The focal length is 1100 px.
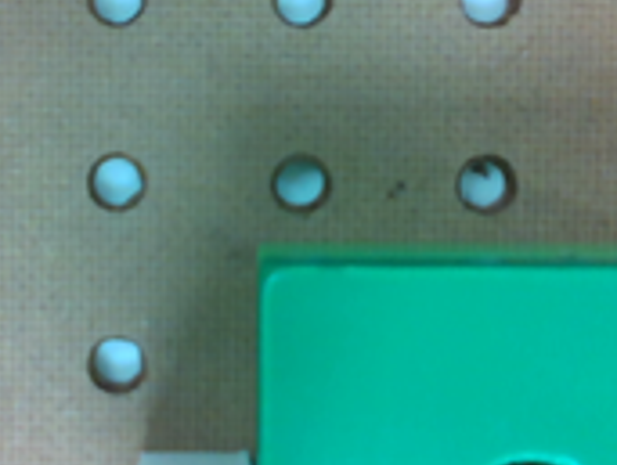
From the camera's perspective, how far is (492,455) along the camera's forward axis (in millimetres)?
119

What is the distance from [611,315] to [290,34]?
54 millimetres

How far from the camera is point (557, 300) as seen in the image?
0.387 ft

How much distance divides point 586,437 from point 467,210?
0.121 feet

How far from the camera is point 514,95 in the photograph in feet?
0.477

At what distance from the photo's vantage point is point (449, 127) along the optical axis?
0.476 ft

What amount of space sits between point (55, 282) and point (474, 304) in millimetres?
57

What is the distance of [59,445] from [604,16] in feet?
0.296

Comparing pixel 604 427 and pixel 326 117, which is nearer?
pixel 604 427

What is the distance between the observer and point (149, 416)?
14.6 centimetres

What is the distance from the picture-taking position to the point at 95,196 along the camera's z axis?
0.473 ft

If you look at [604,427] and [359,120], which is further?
[359,120]

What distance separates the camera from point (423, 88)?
0.144 m

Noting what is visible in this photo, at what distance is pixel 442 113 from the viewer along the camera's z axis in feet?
0.475

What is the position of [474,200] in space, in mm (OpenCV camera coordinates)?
(22, -4, 148)

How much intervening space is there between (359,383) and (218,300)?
3.3 centimetres

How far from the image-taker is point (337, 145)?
0.473 feet

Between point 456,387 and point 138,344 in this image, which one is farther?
point 138,344

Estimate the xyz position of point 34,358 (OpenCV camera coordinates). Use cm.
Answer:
(-3.6, 1.7, 14.4)

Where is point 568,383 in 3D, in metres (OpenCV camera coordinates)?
(0.027, 0.016, 0.119)
